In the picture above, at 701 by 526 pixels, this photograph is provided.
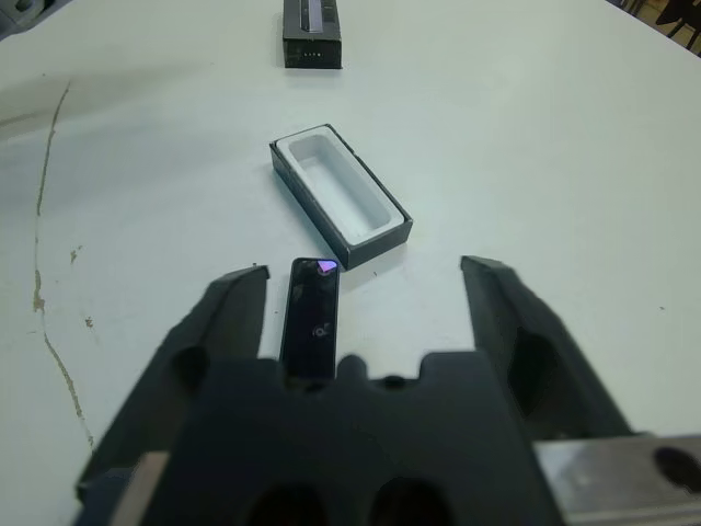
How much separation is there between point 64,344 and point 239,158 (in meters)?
0.160

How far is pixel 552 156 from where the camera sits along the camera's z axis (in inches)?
11.01

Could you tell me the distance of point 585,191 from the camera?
0.261 meters

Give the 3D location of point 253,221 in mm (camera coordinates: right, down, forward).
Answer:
(-72, -39, 216)

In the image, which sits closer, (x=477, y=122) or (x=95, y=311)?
(x=95, y=311)

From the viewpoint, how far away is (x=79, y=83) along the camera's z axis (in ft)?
0.882

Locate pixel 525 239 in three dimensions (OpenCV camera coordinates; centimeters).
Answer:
(11.6, -3.0, 23.0)

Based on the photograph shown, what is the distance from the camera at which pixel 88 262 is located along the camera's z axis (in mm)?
190

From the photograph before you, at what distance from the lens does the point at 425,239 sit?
22.2 centimetres

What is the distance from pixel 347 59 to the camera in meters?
0.328

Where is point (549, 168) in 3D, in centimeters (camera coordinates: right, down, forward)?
(15.7, -9.5, 27.1)

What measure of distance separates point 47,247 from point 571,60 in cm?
52.3

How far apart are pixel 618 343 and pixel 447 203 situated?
140 mm

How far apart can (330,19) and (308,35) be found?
4.0 centimetres

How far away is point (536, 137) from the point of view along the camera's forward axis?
291mm

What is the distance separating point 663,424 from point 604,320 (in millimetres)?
62

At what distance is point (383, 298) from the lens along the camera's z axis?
19.6 centimetres

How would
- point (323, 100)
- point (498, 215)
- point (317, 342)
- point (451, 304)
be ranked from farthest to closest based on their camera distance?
1. point (323, 100)
2. point (498, 215)
3. point (451, 304)
4. point (317, 342)

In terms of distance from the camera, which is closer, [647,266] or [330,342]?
[330,342]

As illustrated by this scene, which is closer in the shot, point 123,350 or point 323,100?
point 123,350

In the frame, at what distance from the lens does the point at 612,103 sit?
1.089 ft

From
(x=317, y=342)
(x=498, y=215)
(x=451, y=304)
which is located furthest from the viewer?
(x=498, y=215)

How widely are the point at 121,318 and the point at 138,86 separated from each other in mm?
220
